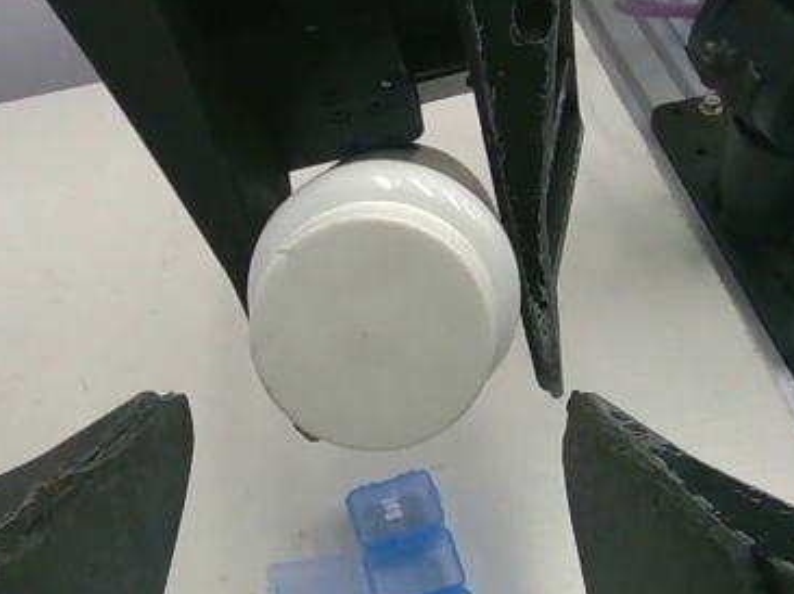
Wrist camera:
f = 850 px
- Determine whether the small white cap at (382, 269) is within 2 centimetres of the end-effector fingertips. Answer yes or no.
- No.
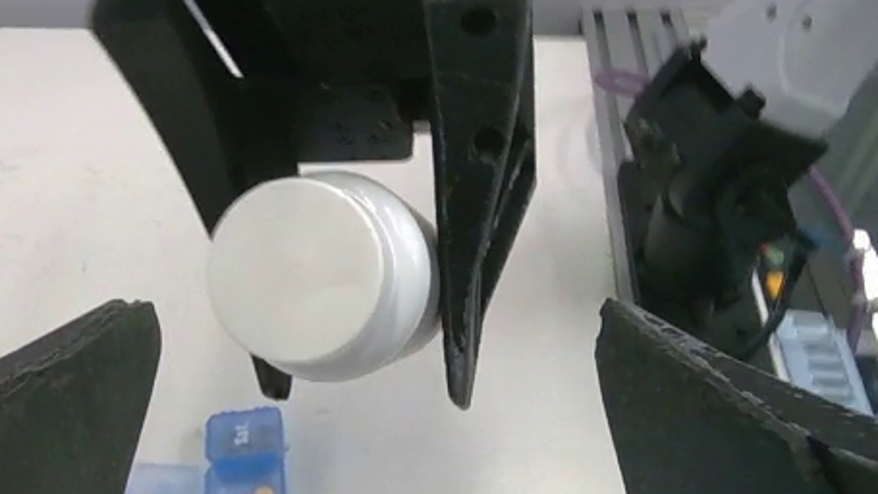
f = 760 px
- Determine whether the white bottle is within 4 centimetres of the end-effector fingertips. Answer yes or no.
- Yes.
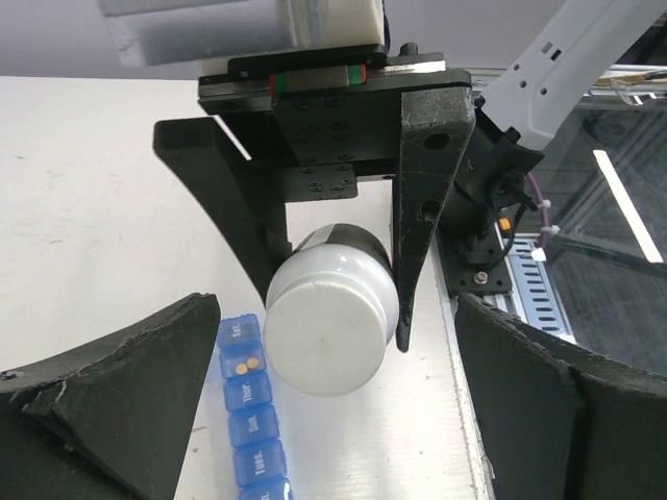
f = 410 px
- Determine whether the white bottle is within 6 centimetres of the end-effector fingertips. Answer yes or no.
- Yes.
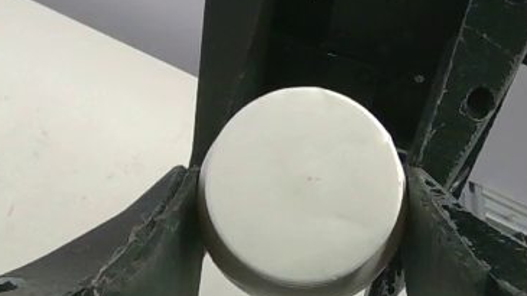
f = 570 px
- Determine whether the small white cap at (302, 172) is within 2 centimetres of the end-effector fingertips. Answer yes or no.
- No.
